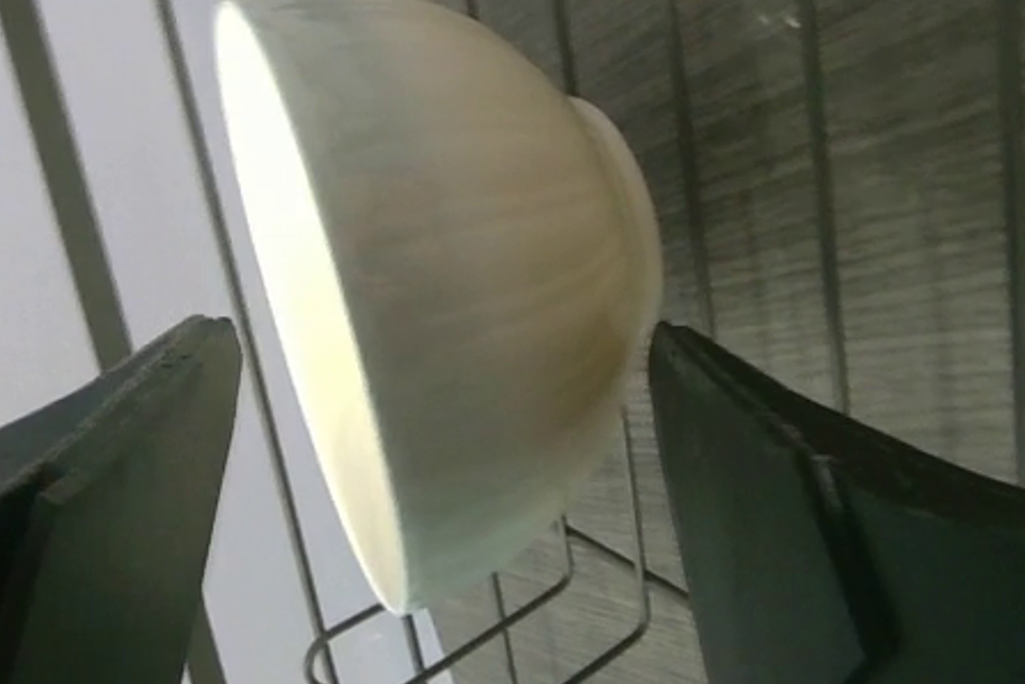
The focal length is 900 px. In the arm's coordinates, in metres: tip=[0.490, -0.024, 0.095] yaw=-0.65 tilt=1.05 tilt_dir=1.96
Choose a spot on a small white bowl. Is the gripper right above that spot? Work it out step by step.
Small white bowl: at (452, 219)
Spot straight below the gripper: (749, 232)
Offset right in the picture ~ 0.011 m, ignoring height (the point only appears left of the landing spot because of the viewpoint)
Offset up in the picture ~ 0.027 m
Picture right, in the arm's axes = (cos(yaw), sin(yaw)) = (cos(-0.65), sin(-0.65)) = (0.796, -0.605)
Picture up, in the arm's axes = (-sin(yaw), cos(yaw)) = (0.605, 0.796)
Move = offset right * picture right + offset up * picture up = 0.011 * (0.796, -0.605) + 0.027 * (0.605, 0.796) = (0.025, 0.015) m
New position = tip + move = (0.490, -0.024) + (0.025, 0.015) = (0.515, -0.009) m
Distance to move = sqrt(0.025**2 + 0.015**2) = 0.029 m
Lined up (within 0.02 m)? 0.029 >= 0.02, so no
